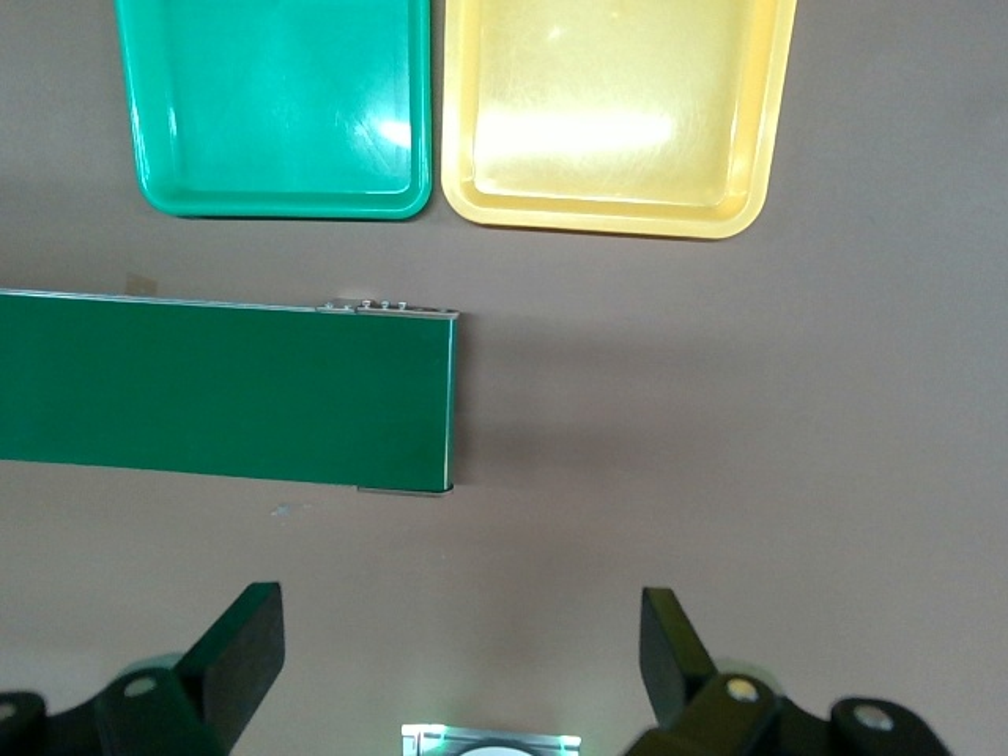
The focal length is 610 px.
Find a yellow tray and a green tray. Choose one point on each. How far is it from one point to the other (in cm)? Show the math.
Yellow tray: pixel (613, 112), depth ≈ 50.3 cm
Green tray: pixel (285, 112), depth ≈ 51.8 cm
Offset in the image plane ≈ 27.8 cm
Depth offset = 51.8 − 50.3 = 1.5 cm
Straight-line distance = √(offset in the image plane² + depth offset²) = √(27.8² + 1.5²) = 27.8 cm
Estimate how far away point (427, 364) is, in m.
0.500
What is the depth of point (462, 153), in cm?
50.2
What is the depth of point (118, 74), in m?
0.516
